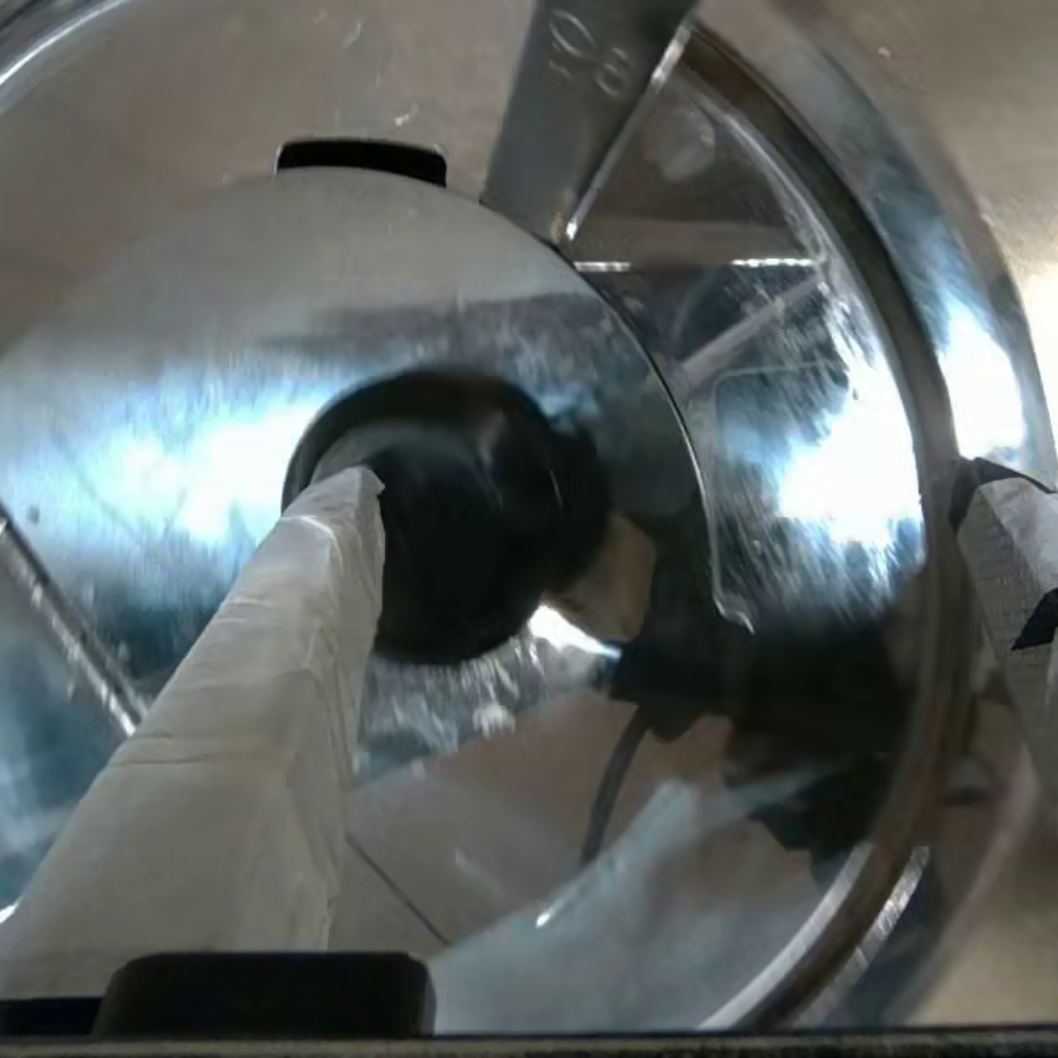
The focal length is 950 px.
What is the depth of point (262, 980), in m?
0.049
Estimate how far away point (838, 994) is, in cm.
14.8
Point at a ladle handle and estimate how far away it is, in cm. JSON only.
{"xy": [582, 88], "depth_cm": 14.5}
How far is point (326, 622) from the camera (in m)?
0.080
